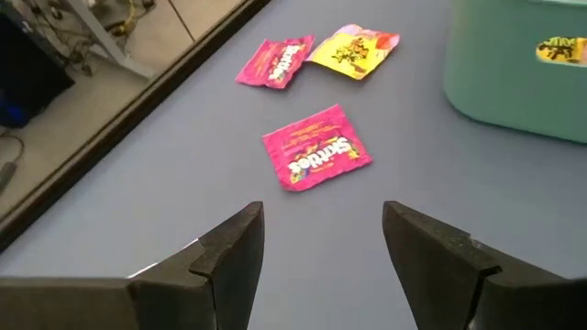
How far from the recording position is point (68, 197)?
29.8cm

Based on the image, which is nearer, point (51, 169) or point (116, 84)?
point (51, 169)

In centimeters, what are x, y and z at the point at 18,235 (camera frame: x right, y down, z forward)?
(-26.5, 6.4, 28.1)

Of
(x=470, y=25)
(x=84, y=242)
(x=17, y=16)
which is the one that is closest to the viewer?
(x=470, y=25)

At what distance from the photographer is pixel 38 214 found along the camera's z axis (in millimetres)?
289

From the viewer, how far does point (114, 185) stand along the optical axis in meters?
0.297

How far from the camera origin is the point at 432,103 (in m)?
0.284

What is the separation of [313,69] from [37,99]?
2266 mm

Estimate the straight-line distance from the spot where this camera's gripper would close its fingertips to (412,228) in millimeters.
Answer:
35

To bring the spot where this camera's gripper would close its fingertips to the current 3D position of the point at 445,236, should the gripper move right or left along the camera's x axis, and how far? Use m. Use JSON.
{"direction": "right", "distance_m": 0.028}

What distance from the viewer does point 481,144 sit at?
0.820 feet

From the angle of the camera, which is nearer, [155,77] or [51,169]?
[51,169]

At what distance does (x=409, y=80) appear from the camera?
0.999 ft

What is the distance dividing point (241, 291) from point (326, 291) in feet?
0.478

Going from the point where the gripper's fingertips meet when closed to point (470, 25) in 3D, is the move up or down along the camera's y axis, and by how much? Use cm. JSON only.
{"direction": "up", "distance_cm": 11.3}

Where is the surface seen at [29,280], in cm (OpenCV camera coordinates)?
(-3.2, 1.3, 3.5)

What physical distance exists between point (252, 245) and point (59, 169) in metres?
0.314

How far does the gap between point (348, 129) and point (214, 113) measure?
15.1 cm

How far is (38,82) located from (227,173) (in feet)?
7.390

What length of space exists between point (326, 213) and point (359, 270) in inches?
2.03

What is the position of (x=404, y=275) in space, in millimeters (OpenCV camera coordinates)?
(33, 32, 89)

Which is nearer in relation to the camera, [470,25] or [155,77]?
[470,25]

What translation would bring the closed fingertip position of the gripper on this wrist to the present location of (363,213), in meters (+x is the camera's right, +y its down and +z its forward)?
(0.044, 0.017, 0.126)

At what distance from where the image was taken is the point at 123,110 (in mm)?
333

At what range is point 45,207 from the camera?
0.292 m

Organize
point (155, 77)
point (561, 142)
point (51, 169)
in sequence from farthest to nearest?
point (155, 77) → point (51, 169) → point (561, 142)

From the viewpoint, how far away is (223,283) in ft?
0.209
